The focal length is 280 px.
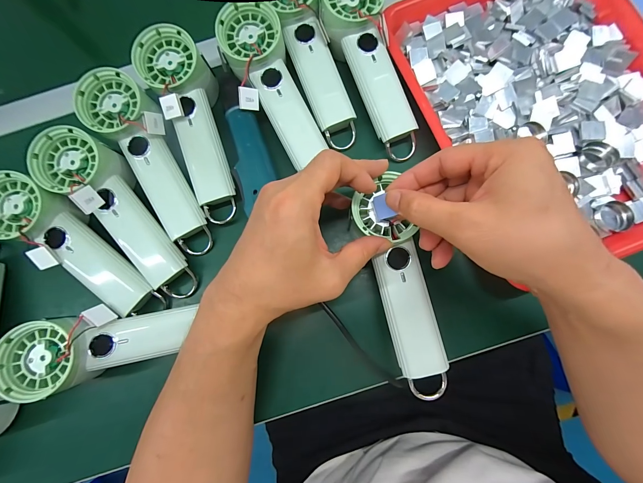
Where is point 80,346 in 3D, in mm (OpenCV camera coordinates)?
(-206, 90, 237)

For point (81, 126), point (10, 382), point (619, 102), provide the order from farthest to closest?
point (619, 102) > point (81, 126) > point (10, 382)

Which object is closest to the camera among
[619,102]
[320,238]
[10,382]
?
[320,238]

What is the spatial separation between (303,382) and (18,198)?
32.2 centimetres

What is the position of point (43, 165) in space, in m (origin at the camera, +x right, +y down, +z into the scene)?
(-0.261, -0.071, 0.260)

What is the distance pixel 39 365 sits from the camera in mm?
235

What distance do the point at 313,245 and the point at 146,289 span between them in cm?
19.2

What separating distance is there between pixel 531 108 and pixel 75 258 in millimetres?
476

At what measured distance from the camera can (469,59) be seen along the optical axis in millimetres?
299

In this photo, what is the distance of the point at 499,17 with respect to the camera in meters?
0.316

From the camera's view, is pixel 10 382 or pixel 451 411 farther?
pixel 451 411

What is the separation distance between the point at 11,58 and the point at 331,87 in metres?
0.630

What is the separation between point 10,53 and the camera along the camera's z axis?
0.499 metres

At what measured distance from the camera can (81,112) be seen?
0.866ft

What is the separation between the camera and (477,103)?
288 millimetres

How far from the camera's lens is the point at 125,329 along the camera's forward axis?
10.13 inches

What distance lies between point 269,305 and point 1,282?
0.324 m

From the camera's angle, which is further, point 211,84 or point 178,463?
point 211,84

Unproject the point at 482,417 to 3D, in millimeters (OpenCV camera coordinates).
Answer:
(212, 231, 364)

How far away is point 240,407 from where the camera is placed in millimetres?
214

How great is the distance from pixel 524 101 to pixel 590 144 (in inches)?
2.94

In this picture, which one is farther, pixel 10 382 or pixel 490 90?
pixel 490 90

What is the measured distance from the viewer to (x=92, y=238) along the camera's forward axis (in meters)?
0.276
